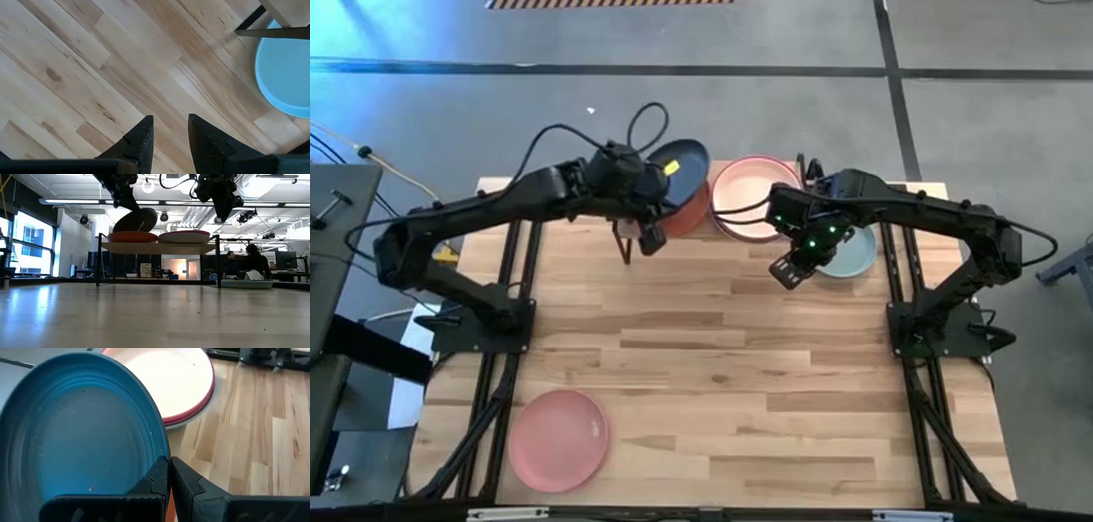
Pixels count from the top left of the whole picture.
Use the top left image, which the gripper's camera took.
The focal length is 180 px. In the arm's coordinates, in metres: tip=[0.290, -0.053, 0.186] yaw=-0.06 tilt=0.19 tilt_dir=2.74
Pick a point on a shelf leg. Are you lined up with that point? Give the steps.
Shelf leg: pixel (282, 31)
Where the gripper would land: (183, 70)
Gap right in the image ≈ 0.079 m
Gap up in the image ≈ 0.056 m
Image right, in the arm's axes = (cos(yaw), sin(yaw)) = (cos(-0.06), sin(-0.06)) = (0.998, -0.060)
Image up, in the arm's axes = (-sin(yaw), cos(yaw)) = (0.060, 0.998)
Move = gap right · image right + gap up · image up = 0.079 · (0.998, -0.060) + 0.056 · (0.060, 0.998) = (0.082, 0.051) m
Goal = tip + move = (0.290, -0.053) + (0.082, 0.051) = (0.372, -0.002) m
Length of the move = √(0.082² + 0.051²) = 0.097 m
Lined up (within 0.02 m)? 0.097 ≥ 0.02, so no
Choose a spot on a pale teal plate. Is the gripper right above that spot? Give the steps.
Pale teal plate: pixel (292, 70)
Where the gripper would land: (183, 70)
Gap right in the image ≈ 0.165 m
Gap up in the image ≈ 0.006 m
Image right, in the arm's axes = (cos(yaw), sin(yaw)) = (cos(-0.06), sin(-0.06)) = (0.998, -0.060)
Image up, in the arm's axes = (-sin(yaw), cos(yaw)) = (0.060, 0.998)
Move = gap right · image right + gap up · image up = 0.165 · (0.998, -0.060) + 0.006 · (0.060, 0.998) = (0.165, -0.004) m
Goal = tip + move = (0.290, -0.053) + (0.165, -0.004) = (0.455, -0.057) m
Length of the move = √(0.165² + (-0.004)²) = 0.165 m
Lined up (within 0.02 m)? 0.165 ≥ 0.02, so no
